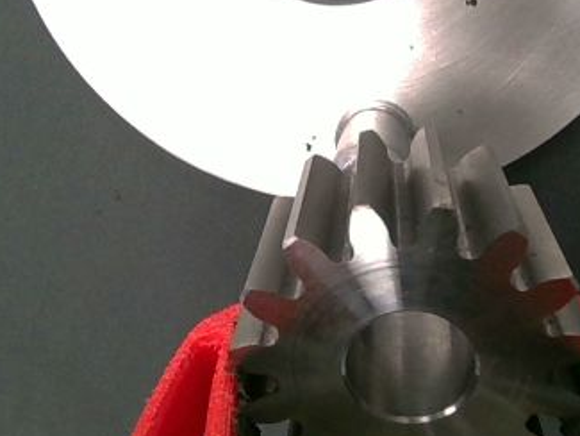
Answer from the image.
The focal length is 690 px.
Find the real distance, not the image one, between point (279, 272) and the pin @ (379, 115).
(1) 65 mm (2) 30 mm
1
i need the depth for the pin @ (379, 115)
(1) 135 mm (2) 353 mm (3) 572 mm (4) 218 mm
1
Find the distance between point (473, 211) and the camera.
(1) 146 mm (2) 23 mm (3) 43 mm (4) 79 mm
4
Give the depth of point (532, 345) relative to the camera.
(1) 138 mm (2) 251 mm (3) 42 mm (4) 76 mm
4
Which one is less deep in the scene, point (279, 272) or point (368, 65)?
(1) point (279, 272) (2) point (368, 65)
1
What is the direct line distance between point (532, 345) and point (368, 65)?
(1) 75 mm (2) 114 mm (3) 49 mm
1
